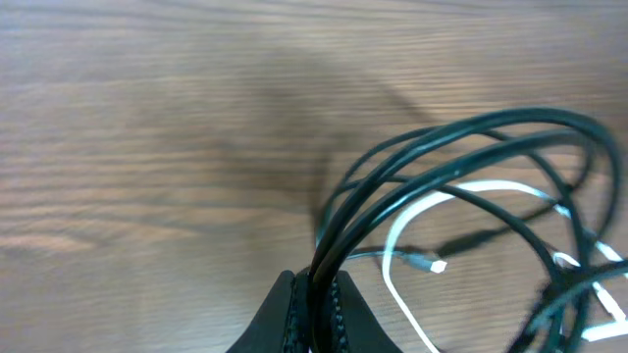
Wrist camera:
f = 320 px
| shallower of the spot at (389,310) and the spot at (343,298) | the spot at (343,298) |
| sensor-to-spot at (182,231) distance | 9 inches |
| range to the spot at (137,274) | 9 inches |
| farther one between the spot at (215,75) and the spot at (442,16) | the spot at (442,16) |
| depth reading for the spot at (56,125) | 10 inches |
